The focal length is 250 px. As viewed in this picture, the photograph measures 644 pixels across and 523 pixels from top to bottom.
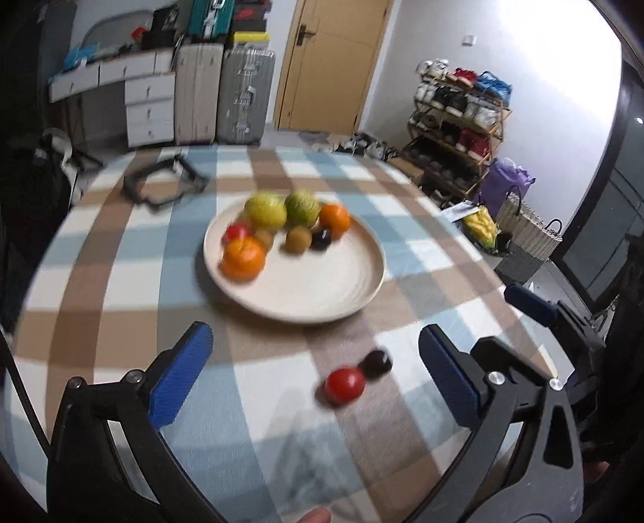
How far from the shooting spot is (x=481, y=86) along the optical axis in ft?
3.190

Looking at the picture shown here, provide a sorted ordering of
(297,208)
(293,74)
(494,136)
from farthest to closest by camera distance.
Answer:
(293,74) > (494,136) > (297,208)

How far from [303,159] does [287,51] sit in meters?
1.892

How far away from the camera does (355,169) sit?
0.535 metres

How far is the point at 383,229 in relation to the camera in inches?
14.68

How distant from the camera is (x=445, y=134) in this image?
1371mm

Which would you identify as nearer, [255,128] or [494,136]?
[494,136]

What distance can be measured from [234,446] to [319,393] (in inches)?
3.19

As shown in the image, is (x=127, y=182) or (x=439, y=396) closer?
(x=439, y=396)

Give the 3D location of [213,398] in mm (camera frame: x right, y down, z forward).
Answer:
(-77, 111, 154)

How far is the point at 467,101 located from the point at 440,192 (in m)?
0.681

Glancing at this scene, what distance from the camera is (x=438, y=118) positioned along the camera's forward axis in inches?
59.17

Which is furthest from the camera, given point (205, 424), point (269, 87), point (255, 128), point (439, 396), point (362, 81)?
point (362, 81)

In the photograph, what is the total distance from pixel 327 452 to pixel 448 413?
122 mm

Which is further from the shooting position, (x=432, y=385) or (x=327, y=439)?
(x=432, y=385)

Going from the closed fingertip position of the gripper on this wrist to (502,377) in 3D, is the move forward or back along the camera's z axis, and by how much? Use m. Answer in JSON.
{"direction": "back", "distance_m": 0.071}

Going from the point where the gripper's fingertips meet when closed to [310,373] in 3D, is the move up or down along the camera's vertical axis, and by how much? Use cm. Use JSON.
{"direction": "down", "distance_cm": 6.5}

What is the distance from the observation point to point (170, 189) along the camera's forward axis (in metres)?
0.341

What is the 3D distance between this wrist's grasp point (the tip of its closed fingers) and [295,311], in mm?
99

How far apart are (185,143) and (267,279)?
1.647 metres

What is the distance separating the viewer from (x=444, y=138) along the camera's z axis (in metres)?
1.360

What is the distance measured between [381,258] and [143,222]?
0.309 m

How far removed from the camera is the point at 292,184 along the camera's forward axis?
41.9 cm

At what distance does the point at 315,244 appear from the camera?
0.291 meters

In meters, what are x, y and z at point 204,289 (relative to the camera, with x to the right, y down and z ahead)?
(-0.109, 0.037, 0.226)

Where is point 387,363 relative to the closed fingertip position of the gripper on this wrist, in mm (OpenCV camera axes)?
(61, 59, 58)

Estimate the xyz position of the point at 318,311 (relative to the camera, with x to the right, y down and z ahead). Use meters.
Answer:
(0.003, 0.056, 0.232)
